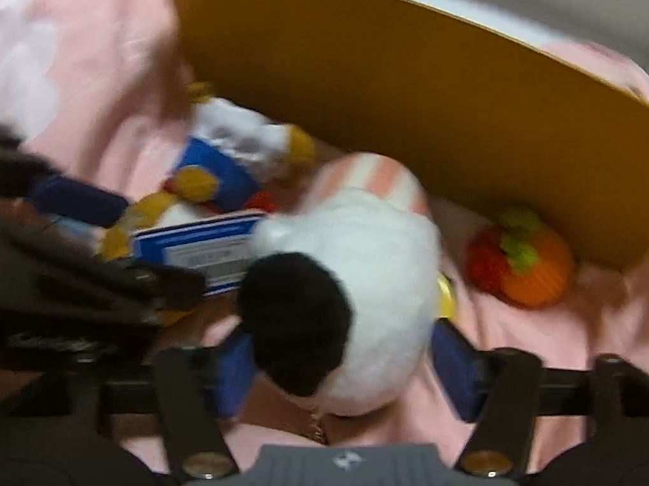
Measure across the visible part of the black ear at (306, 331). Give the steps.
Physical size ≈ 3.6 cm
Endpoints: (245, 273), (340, 364)
Apparent size = sqrt((340 - 245)^2 + (364 - 273)^2) = 132 px
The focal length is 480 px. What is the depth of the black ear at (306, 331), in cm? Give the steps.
Depth = focal length * physical size / apparent size = 480 * 3.6 / 132 = 13.1 cm
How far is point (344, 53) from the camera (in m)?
0.213
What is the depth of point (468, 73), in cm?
18.9
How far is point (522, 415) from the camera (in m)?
0.069
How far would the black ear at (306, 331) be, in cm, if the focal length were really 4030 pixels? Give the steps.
Depth = focal length * physical size / apparent size = 4030 * 3.6 / 132 = 109.9 cm
